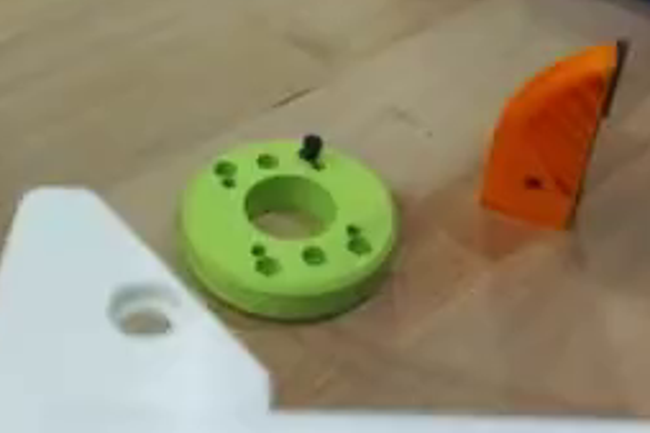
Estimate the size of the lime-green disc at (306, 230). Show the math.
True span ≈ 8.5 cm
Endpoints: (182, 230), (395, 230)
Span in pixels = 395 − 182 = 213 px
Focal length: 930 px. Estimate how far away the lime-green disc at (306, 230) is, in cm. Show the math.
Distance from the camera = focal length × true span ÷ span in pixels = 930 × 8.5 ÷ 213 = 37.1 cm
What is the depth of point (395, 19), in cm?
53.7
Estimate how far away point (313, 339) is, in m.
0.35
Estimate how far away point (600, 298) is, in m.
0.38
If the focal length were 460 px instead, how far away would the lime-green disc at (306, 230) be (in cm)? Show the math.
Distance from the camera = focal length × true span ÷ span in pixels = 460 × 8.5 ÷ 213 = 18.4 cm
